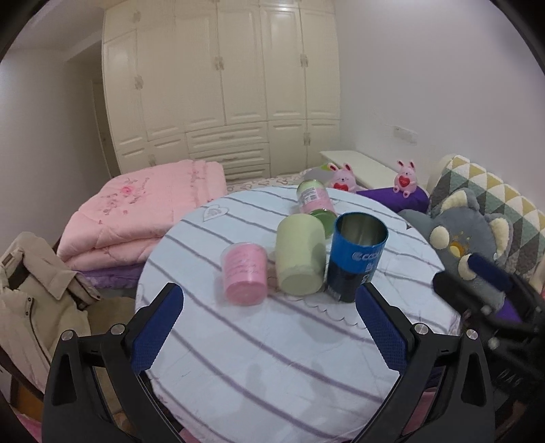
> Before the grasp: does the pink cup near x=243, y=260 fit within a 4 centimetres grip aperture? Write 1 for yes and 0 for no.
0
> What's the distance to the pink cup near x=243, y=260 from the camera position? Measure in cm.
26.9 centimetres
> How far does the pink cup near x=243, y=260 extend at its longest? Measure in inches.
3.4 inches
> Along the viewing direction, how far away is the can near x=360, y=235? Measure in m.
0.254 metres
